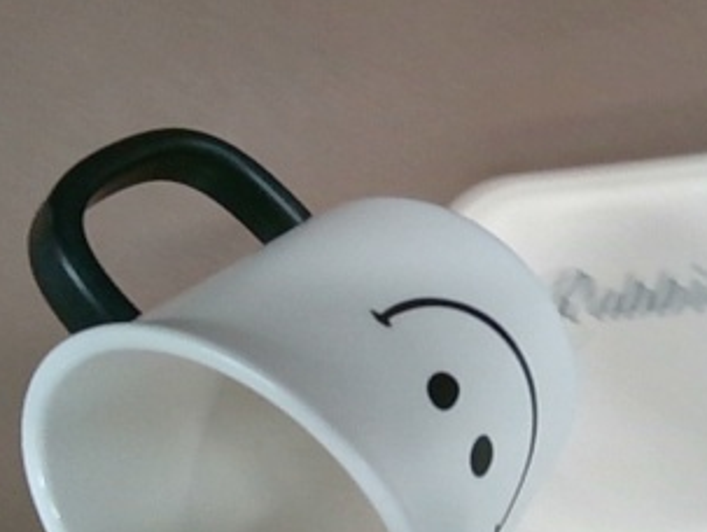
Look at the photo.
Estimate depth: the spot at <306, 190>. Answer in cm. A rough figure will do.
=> 35 cm from the camera.
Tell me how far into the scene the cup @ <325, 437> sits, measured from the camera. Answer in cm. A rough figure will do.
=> About 14 cm.
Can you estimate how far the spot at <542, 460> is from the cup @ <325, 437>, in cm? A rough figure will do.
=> Looks like 7 cm.
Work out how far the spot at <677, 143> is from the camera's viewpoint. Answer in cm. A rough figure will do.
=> It's 30 cm away.
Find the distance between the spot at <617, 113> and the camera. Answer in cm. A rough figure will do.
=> 31 cm from the camera.
